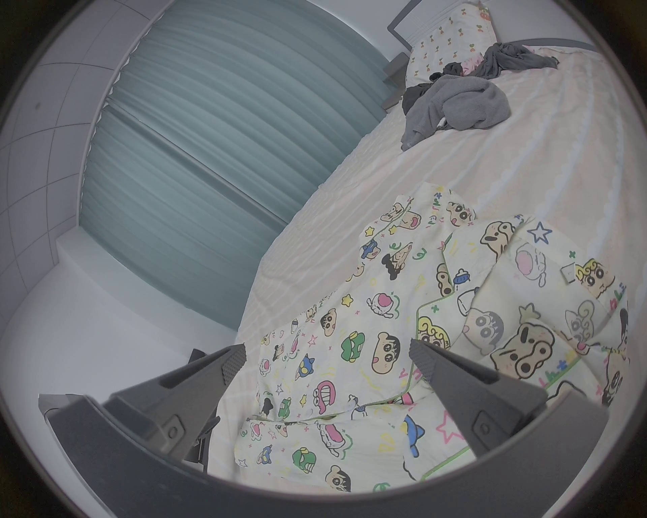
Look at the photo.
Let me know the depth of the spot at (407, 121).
about 42.8 centimeters
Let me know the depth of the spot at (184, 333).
about 164.0 centimeters
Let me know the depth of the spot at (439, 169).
about 28.4 centimeters
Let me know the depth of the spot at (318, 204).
about 88.9 centimeters
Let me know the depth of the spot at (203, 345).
about 169.7 centimeters
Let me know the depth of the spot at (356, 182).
about 60.3 centimeters
